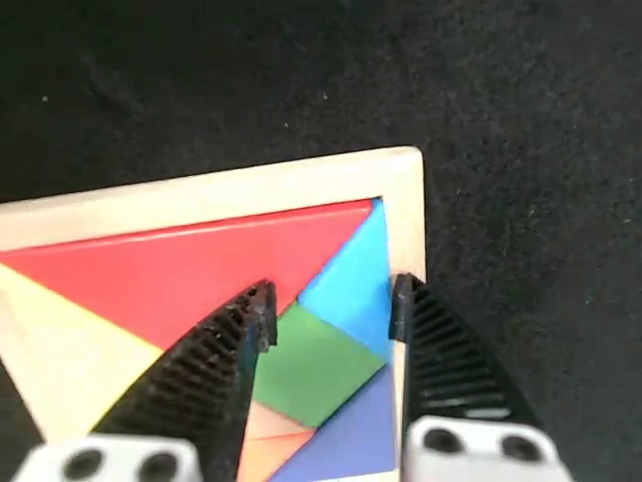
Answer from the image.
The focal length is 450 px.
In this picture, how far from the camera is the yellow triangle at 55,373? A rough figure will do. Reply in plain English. The yellow triangle at 55,373 appears at a camera distance of 143 millimetres.
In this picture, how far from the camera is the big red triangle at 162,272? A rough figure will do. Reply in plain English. The big red triangle at 162,272 appears at a camera distance of 128 millimetres.
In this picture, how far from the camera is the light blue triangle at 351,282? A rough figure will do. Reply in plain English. The light blue triangle at 351,282 appears at a camera distance of 133 millimetres.
